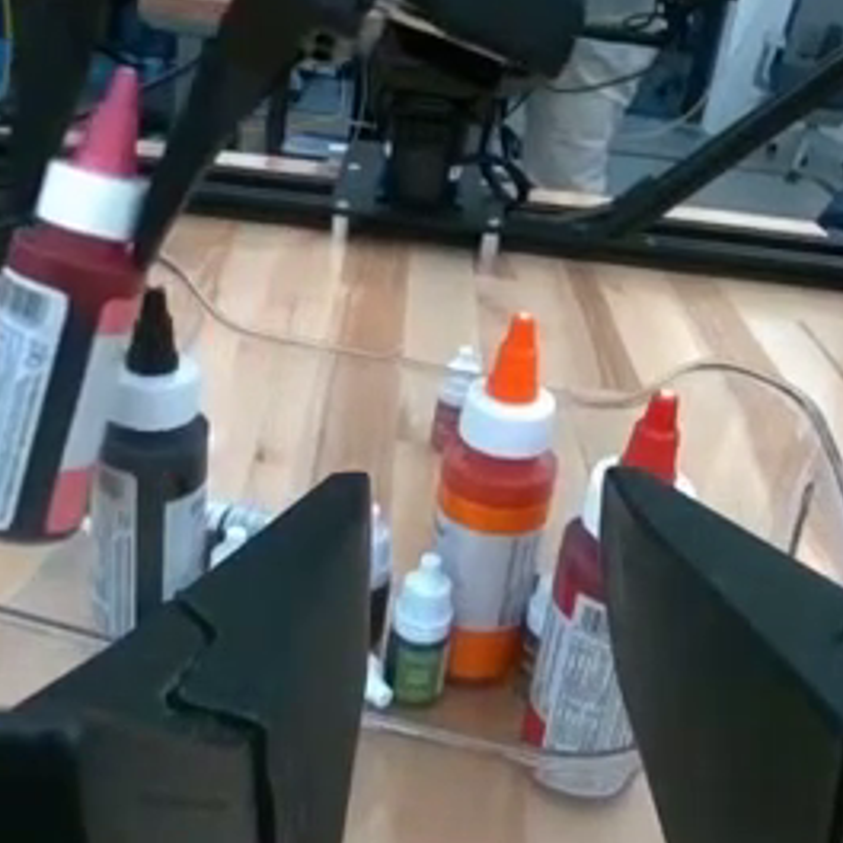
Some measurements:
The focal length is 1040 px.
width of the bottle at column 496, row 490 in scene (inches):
1.3
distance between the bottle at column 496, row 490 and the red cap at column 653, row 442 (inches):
2.2
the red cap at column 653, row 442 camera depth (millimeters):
269
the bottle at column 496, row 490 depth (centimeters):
30.8
